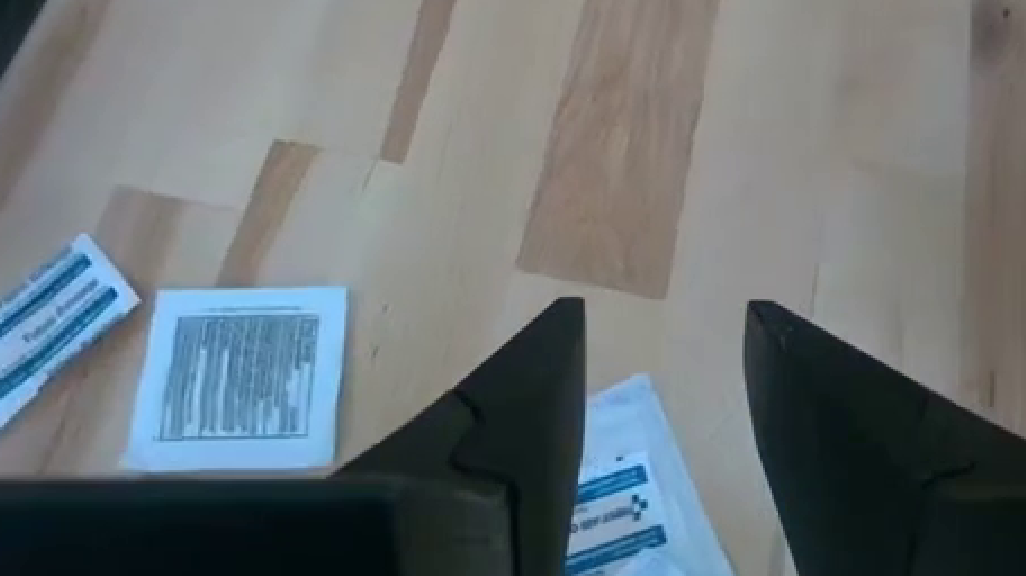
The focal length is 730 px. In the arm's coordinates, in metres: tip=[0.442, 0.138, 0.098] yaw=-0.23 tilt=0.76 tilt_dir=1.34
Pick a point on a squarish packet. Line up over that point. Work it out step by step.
Squarish packet: at (244, 374)
Going straight down, the gripper lands at: (639, 412)
Error right in the picture ≈ -0.109 m
Error up in the picture ≈ 0.009 m
Picture right, in the arm's axes = (cos(yaw), sin(yaw)) = (cos(-0.23), sin(-0.23)) = (0.974, -0.228)
Picture up, in the arm's axes = (-sin(yaw), cos(yaw)) = (0.228, 0.974)
Move = error right × picture right + error up × picture up = -0.109 × (0.974, -0.228) + 0.009 × (0.228, 0.974) = (-0.104, 0.034) m
Target = tip + move = (0.442, 0.138) + (-0.104, 0.034) = (0.338, 0.172) m
Length of the move = √((-0.104)² + 0.034²) = 0.109 m
Lined up before the move (within 0.02 m)? 0.109 ≥ 0.02, so no
